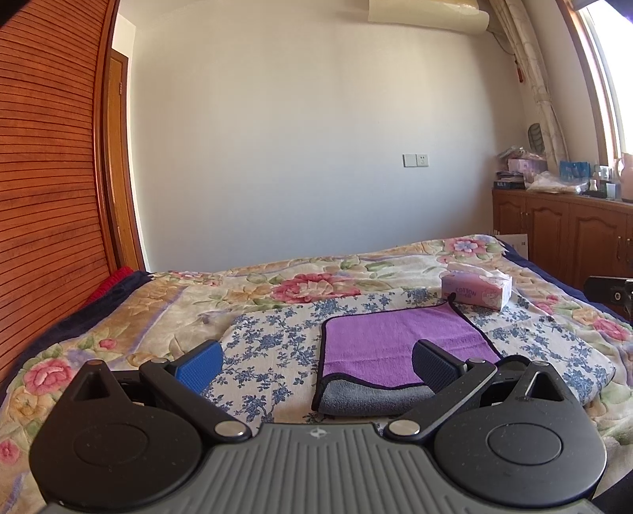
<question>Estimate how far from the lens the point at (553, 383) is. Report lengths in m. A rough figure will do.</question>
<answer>0.07 m</answer>
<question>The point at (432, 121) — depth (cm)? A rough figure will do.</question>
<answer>159 cm</answer>
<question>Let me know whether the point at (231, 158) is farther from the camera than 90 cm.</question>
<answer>Yep</answer>
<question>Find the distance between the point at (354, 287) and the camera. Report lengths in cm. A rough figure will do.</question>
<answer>83 cm</answer>
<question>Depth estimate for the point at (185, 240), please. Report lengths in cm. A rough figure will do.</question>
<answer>178 cm</answer>
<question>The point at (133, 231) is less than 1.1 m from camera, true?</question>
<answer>Nope</answer>
